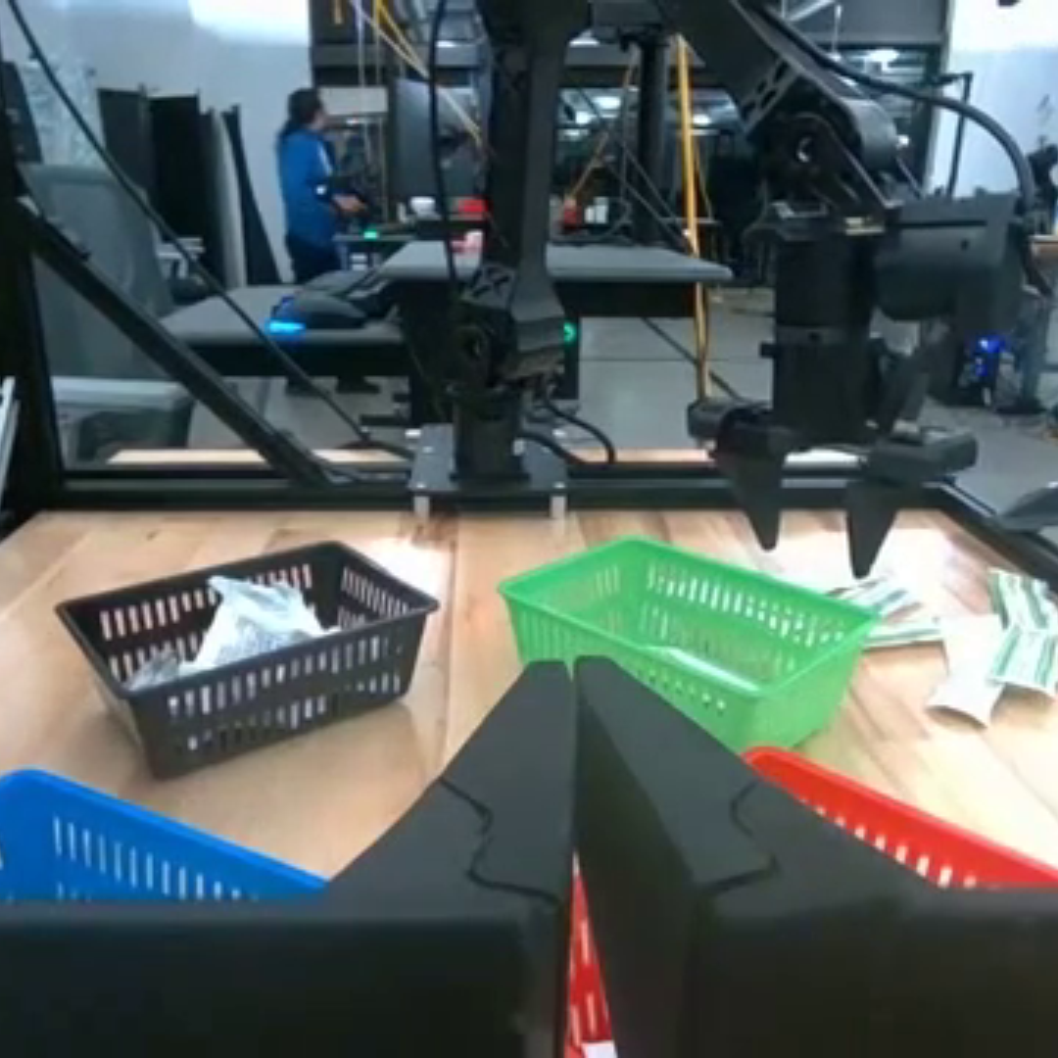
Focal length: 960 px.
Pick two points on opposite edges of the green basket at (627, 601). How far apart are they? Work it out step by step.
True size ≈ 16.8 cm
Edge pixels: (510, 580), (843, 695)
Size in pixels = √((843 - 510)² + (695 - 580)²) = 352 px
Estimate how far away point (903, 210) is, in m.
0.51
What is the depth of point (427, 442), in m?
0.84
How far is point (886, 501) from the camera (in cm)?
54.7
